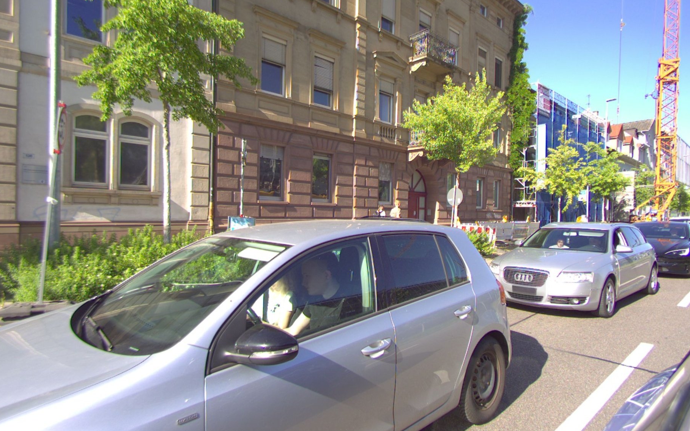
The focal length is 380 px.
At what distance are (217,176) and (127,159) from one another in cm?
250

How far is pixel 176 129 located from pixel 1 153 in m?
4.04

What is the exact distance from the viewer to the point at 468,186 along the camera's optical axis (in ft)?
71.3

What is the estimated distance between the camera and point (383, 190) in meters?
18.2

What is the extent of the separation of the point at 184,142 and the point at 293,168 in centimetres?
389

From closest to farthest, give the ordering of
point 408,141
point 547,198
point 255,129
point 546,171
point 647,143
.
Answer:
point 255,129, point 408,141, point 546,171, point 547,198, point 647,143

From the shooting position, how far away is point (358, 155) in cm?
1581

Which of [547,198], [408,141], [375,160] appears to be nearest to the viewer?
[375,160]

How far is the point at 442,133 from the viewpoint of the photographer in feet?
43.7

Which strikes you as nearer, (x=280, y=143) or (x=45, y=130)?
(x=45, y=130)

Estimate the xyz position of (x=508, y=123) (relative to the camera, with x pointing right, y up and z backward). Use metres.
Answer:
(10.80, 5.88, -25.22)

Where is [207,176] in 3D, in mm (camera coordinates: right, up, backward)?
(-4290, 1177, -11621)

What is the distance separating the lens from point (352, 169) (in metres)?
15.7

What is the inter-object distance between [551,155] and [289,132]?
55.7 feet

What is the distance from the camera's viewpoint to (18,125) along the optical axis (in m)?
8.62

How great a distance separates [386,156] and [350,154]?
2.23 metres

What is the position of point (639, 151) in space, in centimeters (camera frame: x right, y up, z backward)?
(3923, 826, -5110)

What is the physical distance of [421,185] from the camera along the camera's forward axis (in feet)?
65.6

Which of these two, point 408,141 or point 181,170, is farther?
point 408,141

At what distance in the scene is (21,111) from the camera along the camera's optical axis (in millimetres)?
8714

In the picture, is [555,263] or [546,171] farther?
[546,171]

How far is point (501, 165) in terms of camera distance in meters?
24.1

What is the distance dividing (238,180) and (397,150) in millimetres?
8074
